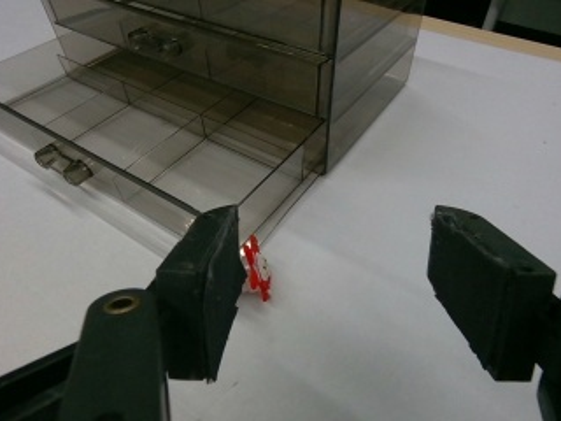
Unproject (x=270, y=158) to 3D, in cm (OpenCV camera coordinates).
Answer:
(-0.6, -3.1, 23.2)

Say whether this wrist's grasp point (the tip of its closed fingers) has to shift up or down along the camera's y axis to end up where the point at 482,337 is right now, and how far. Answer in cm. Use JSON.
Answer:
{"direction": "down", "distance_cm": 1.7}

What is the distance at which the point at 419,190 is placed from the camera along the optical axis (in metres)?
0.212

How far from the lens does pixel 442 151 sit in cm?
23.5

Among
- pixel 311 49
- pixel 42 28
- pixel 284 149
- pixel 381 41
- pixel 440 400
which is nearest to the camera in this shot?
pixel 440 400

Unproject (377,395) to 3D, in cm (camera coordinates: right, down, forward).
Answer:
(3.7, 6.9, 14.0)

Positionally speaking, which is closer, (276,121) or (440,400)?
(440,400)

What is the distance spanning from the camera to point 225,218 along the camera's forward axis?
0.295 feet

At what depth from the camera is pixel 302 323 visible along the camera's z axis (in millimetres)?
161

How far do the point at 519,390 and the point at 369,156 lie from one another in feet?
0.470

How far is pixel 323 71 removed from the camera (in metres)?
0.176

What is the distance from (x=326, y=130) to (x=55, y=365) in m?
0.163

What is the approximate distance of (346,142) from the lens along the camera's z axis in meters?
0.225

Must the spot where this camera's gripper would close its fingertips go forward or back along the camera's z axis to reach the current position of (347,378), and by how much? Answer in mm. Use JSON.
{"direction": "forward", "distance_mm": 34}

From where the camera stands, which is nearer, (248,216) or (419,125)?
(248,216)

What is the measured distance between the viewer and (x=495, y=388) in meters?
0.140

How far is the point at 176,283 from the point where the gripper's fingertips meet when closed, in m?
0.056

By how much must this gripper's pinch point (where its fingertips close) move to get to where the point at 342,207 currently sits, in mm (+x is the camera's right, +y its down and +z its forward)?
(18, -8, 93)

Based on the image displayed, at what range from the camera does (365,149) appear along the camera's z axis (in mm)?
238

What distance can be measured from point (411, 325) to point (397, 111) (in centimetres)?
16.3

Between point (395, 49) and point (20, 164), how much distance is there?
24.0 centimetres

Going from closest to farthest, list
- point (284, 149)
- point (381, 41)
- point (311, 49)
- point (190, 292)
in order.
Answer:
point (190, 292) → point (311, 49) → point (381, 41) → point (284, 149)

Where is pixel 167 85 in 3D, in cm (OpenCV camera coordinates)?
(-8.4, -9.4, 29.1)

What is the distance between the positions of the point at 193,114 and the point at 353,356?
191 mm

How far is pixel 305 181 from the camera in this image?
8.48 inches

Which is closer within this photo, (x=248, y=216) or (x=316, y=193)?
(x=248, y=216)

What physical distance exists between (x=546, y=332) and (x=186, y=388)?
0.124 metres
